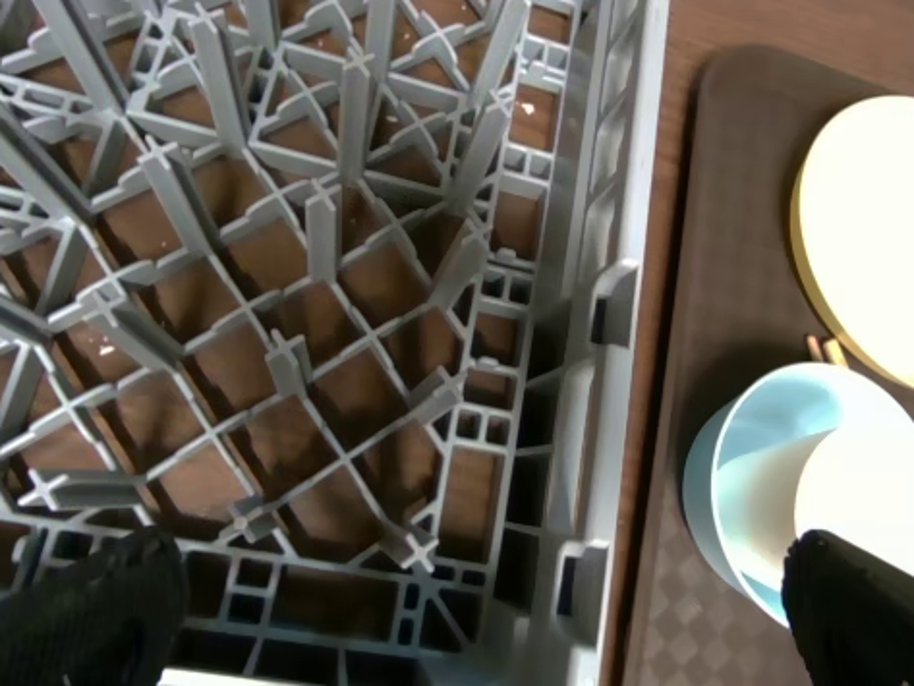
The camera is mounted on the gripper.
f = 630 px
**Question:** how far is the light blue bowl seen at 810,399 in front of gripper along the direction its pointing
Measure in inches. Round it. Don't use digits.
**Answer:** seven inches

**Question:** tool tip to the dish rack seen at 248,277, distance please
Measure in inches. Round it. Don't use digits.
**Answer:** nine inches

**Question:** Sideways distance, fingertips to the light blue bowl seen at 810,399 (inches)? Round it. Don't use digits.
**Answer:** right: six inches

